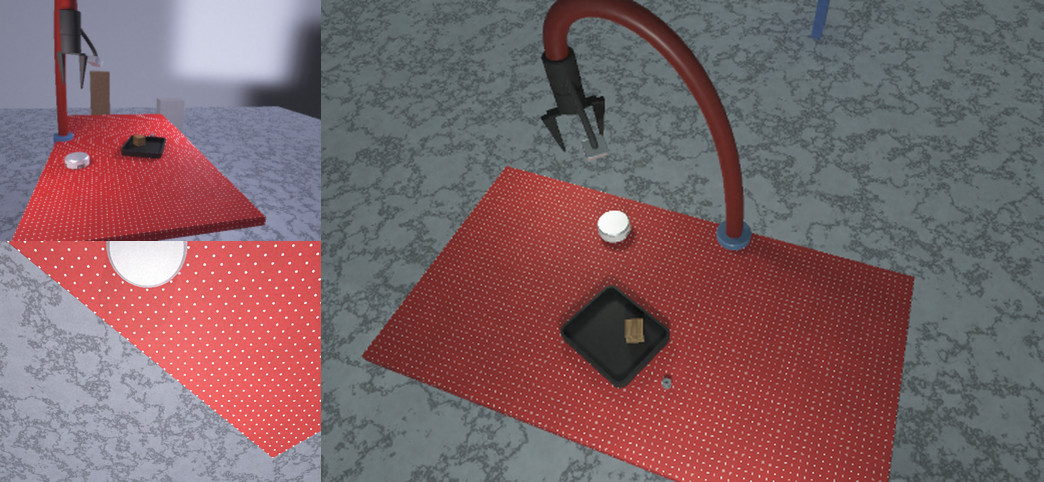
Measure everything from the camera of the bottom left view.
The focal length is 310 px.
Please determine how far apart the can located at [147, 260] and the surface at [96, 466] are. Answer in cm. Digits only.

169

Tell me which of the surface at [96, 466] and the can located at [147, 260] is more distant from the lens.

surface at [96, 466]

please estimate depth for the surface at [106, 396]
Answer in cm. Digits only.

153

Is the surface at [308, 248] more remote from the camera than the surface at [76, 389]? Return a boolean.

false

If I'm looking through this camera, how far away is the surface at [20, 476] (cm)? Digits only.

188

